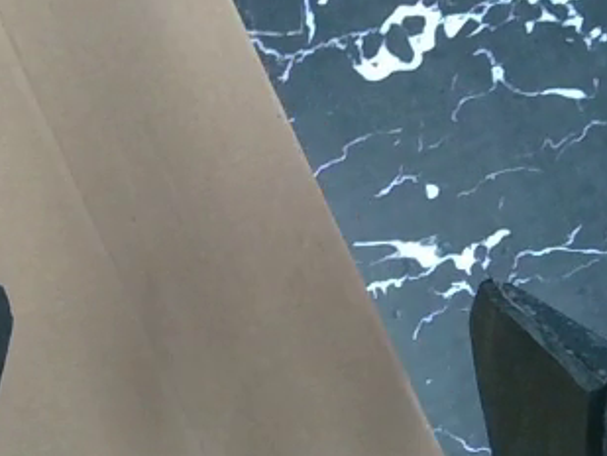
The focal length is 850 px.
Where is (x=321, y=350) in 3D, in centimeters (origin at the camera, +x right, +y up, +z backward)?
(0.4, -3.0, -21.2)

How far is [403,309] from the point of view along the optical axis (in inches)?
13.56

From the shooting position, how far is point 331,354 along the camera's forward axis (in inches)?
8.35

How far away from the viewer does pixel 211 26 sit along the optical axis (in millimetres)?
204

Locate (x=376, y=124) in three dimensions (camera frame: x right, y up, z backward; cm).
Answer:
(2.9, 4.2, -34.8)

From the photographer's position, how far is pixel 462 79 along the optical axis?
1.163 feet

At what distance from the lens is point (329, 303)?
0.21 meters

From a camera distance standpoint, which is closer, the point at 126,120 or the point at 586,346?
the point at 586,346

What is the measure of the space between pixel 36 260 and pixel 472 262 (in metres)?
0.18

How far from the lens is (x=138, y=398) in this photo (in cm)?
22.9

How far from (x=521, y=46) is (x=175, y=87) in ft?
0.65

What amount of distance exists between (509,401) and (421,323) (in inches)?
8.53

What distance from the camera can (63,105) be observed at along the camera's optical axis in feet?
0.72

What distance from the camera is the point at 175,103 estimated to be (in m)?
0.21

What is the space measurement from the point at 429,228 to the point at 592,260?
7.1cm

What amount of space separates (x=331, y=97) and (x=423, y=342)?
0.346 feet

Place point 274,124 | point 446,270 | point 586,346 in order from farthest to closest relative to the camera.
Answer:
point 446,270
point 274,124
point 586,346

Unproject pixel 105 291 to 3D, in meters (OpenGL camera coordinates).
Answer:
(-0.053, -0.017, -0.226)

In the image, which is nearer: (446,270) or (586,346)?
(586,346)

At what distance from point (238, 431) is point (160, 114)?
0.275 feet

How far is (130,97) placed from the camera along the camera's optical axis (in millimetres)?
214

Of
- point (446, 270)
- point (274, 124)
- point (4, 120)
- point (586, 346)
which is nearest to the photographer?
point (586, 346)

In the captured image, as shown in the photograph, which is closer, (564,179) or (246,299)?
(246,299)
